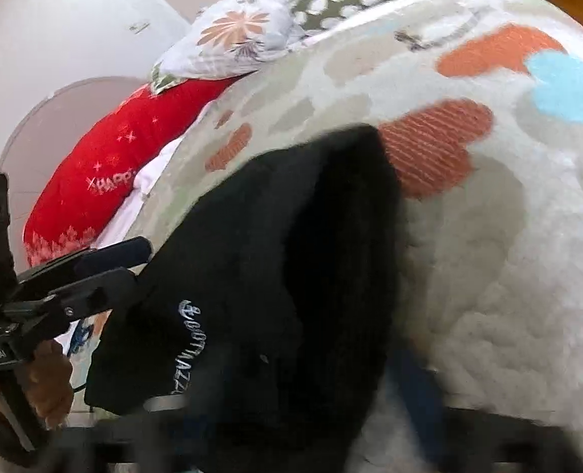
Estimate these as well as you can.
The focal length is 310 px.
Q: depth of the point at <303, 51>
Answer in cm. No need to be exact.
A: Approximately 52 cm.
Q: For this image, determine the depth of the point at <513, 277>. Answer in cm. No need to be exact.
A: Approximately 11 cm.
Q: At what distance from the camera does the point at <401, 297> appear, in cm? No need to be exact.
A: Approximately 14 cm.
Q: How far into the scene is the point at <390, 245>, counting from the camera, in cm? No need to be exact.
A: Approximately 14 cm.
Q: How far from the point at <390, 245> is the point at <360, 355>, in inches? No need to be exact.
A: Approximately 2 in.
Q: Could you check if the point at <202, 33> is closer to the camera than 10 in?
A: No.
